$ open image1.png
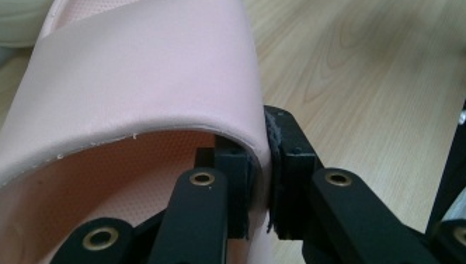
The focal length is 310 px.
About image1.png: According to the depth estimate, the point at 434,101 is 0.29 metres from the camera.
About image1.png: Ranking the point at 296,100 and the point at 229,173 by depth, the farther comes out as the point at 296,100.
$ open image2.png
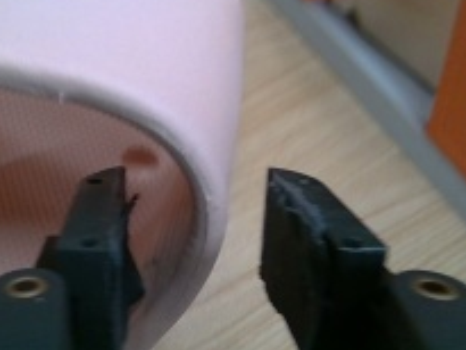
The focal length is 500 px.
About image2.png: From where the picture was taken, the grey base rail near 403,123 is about 0.21 metres away.
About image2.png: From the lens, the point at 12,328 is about 0.06 metres away.
